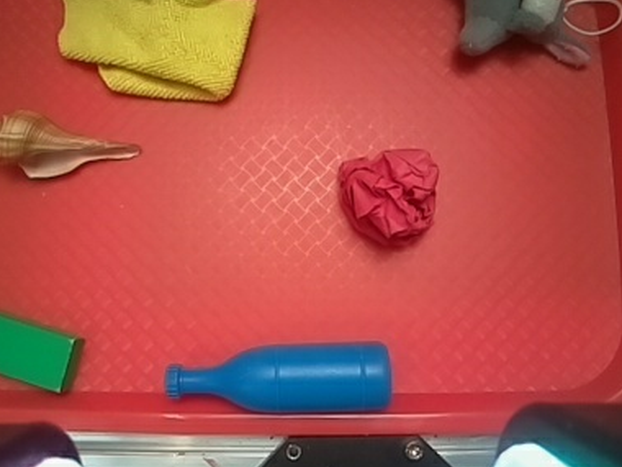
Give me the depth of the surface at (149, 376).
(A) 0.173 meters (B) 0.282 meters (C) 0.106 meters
B
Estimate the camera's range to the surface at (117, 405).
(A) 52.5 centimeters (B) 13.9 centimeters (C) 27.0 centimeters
C
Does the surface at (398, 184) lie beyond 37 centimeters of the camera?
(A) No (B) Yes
A
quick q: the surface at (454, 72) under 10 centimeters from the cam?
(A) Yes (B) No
B
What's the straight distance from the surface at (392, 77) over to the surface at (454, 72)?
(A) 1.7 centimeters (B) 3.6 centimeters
B
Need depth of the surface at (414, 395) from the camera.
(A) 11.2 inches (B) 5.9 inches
A
